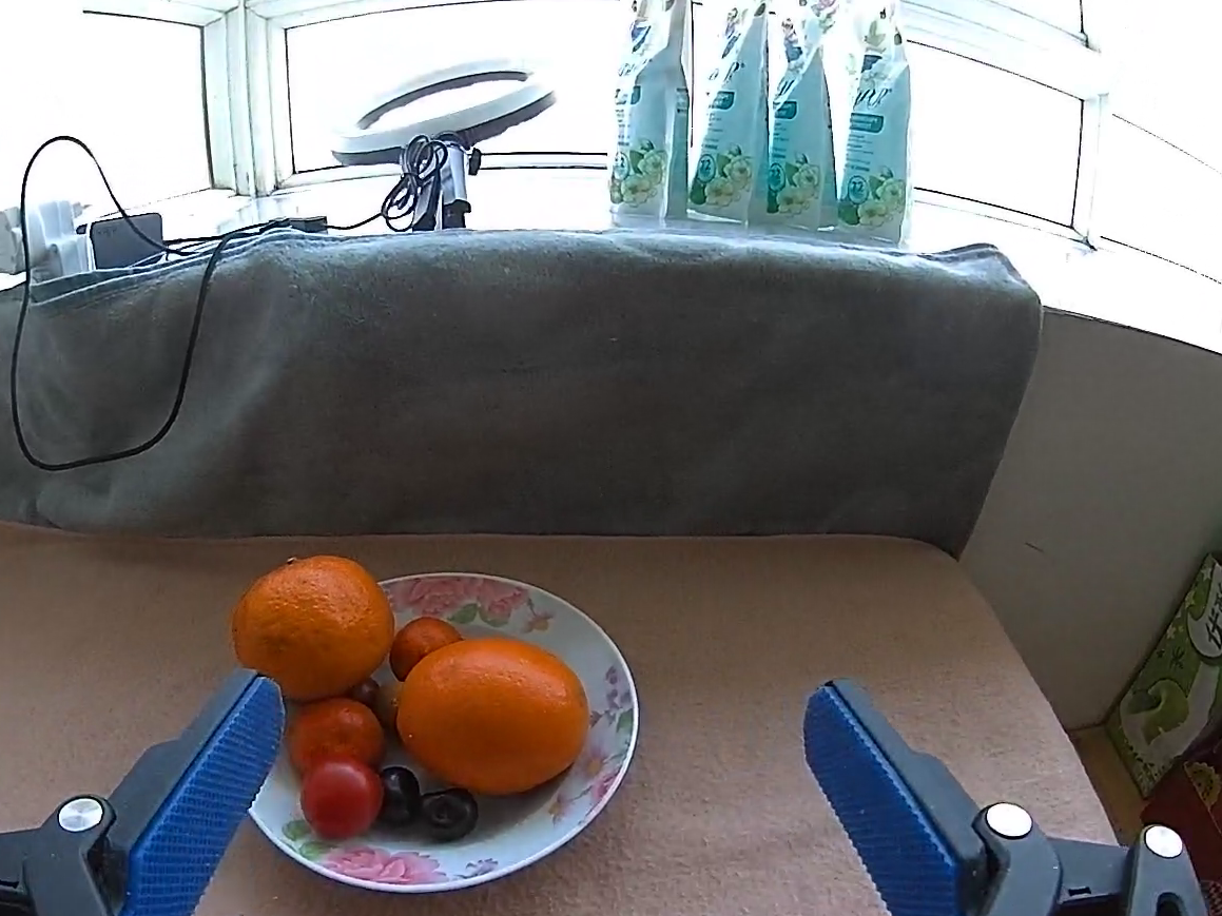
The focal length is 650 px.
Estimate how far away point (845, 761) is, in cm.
8.6
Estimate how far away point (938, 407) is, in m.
0.33
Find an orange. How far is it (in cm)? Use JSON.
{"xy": [490, 714], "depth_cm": 22.9}
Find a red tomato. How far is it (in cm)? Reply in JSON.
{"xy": [344, 790], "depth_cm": 21.6}
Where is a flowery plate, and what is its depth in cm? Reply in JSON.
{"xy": [520, 827], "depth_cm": 22.7}
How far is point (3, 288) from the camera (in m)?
0.36
